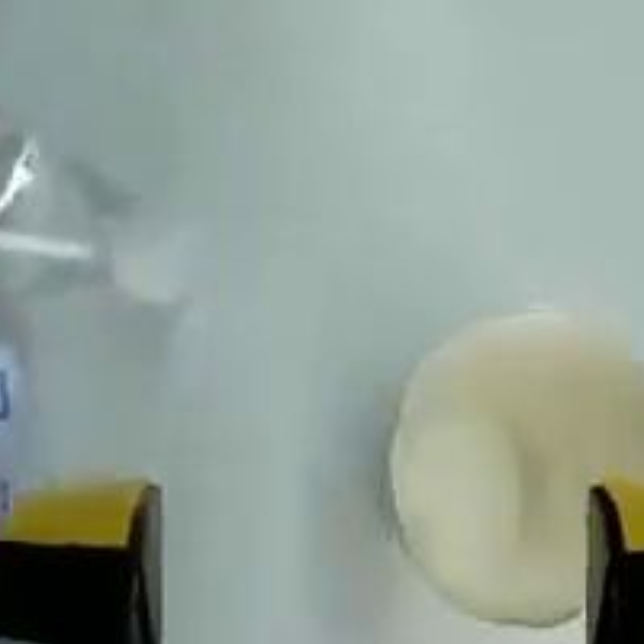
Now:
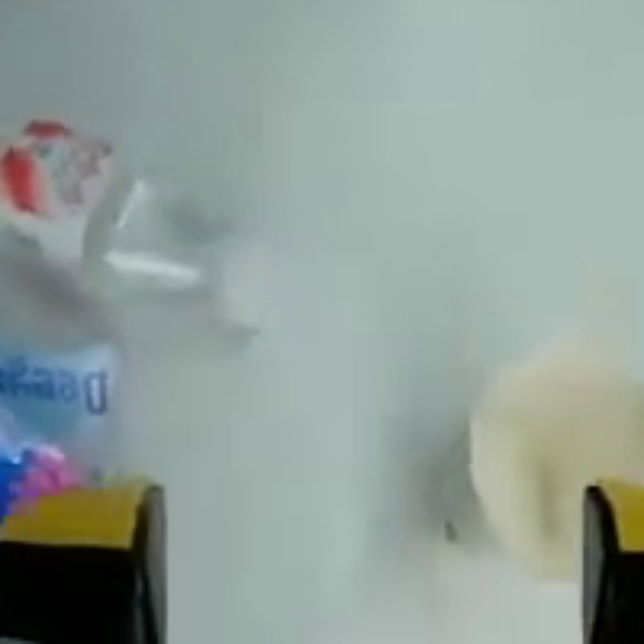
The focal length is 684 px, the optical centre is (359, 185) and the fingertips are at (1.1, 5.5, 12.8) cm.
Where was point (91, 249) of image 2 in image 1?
out of view
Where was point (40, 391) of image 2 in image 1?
out of view
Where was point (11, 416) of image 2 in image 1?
out of view
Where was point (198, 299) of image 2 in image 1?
[98, 280]
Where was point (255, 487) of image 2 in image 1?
[181, 494]
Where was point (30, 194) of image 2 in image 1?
out of view
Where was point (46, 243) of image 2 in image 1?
out of view
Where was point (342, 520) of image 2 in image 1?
[281, 525]
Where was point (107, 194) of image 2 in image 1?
out of view
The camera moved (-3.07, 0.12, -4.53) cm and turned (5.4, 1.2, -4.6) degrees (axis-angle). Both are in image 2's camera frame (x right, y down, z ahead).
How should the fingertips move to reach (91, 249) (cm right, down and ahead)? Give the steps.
Match in image 1: out of view, so can't triangulate
Estimated depth: about 22.6 cm
Right of the camera: about -9.4 cm
Down from the camera: about 2.3 cm
Offset = (right, down, depth) - fingertips = (-9.4, 2.3, 22.6) - (1.1, 5.5, 12.8) = (-10.5, -3.2, 9.8) cm
If I closed now, would that point be between the fingertips? no
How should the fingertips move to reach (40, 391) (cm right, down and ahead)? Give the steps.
Match in image 1: out of view, so can't triangulate
Estimated depth: about 21.4 cm
Right of the camera: about -11.2 cm
Down from the camera: about 7.3 cm
Offset = (right, down, depth) - fingertips = (-11.2, 7.3, 21.4) - (1.1, 5.5, 12.8) = (-12.3, 1.8, 8.6) cm
If I closed now, would that point be between the fingertips? no
